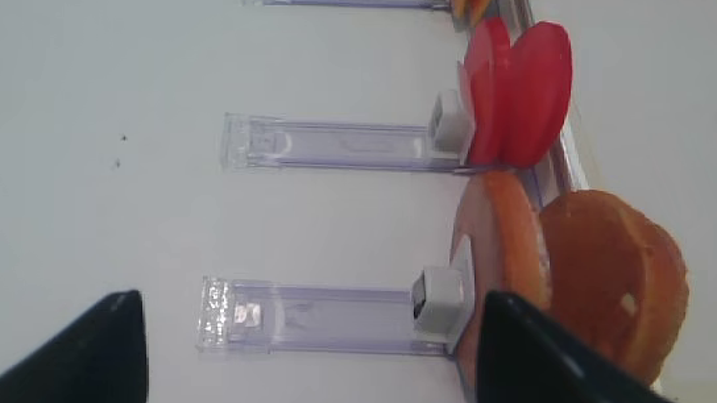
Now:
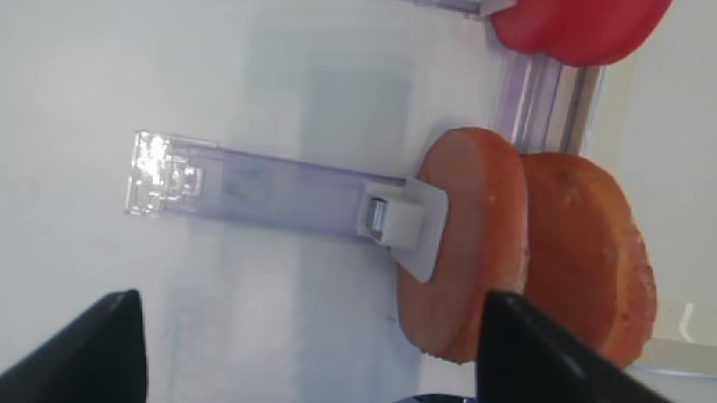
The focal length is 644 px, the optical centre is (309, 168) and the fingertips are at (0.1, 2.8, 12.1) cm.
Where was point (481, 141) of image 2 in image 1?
[485, 186]
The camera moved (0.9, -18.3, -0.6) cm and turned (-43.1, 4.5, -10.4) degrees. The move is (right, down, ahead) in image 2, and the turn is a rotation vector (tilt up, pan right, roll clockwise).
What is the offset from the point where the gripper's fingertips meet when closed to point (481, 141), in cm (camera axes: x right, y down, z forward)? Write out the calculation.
In image 1: (485, 186)
Lens distortion: small
With the camera's turn undone = (485, 186) rotated by (43.1, -4.5, 10.4) degrees = (520, -348)
Shift in y = -348 - 141 = -489 px
Pixels from centre = -348 - 168 = -516 px
Depth = (focal length * move down - pixels from centre * move ahead) / shift = (644 * (-18.3) - (-516) * (-0.6)) / (-489) = (-11785.2 - 309.6) / (-489) = -12094.8 / (-489) = 24.7 cm
Right of the camera = (x - centre x) * depth / focal length = (481 - 309) * 24.7 / 644 = 6.6 cm
Down from the camera = (y - centre y) * depth / focal length = (141 - 168) * 24.7 / 644 = -1.0 cm
From the fingertips = (right, down, depth) - fingertips = (6.6, -1.0, 24.7) - (0.1, 2.8, 12.1) = (6.5, -3.8, 12.6) cm
Between the fingers? no
